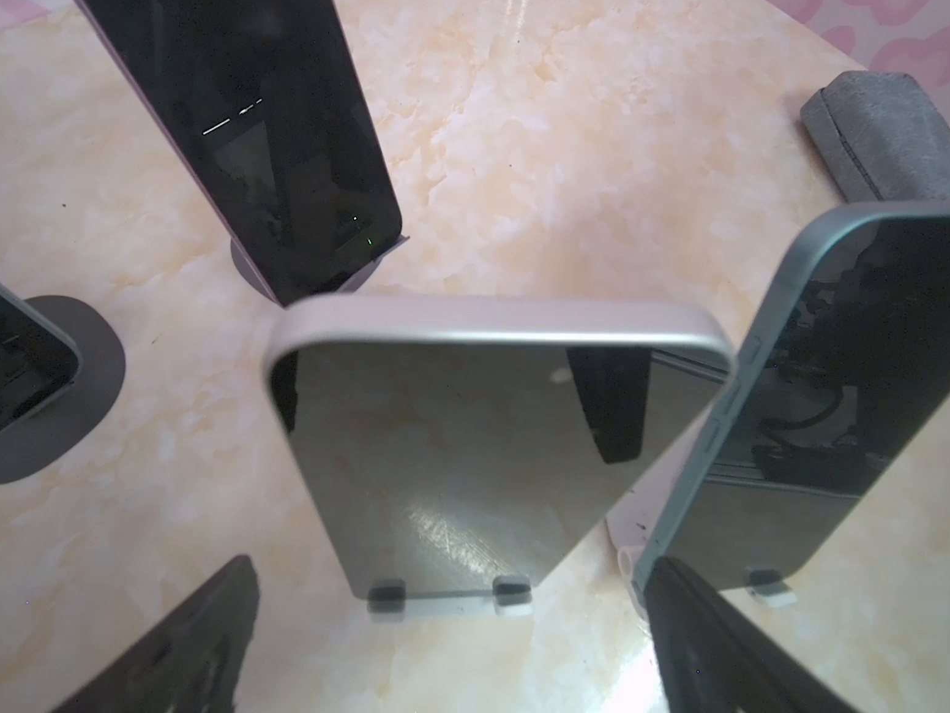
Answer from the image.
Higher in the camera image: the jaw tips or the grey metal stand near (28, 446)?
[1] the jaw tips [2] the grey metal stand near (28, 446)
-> [2] the grey metal stand near (28, 446)
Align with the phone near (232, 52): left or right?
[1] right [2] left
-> [2] left
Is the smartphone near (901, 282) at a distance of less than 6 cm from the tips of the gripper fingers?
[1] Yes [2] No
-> [2] No
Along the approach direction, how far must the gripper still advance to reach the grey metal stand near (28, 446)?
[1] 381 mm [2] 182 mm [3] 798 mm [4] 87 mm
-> [4] 87 mm
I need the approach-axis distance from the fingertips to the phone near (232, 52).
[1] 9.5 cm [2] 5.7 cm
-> [1] 9.5 cm
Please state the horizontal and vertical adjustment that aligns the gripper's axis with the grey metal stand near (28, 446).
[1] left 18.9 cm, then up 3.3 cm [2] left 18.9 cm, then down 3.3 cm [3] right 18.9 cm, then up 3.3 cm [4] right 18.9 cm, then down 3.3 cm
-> [2] left 18.9 cm, then down 3.3 cm
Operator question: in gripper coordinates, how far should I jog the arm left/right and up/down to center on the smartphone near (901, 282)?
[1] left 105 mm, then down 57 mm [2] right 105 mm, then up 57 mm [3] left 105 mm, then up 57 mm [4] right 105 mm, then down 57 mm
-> [2] right 105 mm, then up 57 mm
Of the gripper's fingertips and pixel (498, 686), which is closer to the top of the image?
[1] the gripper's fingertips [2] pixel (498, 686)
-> [1] the gripper's fingertips
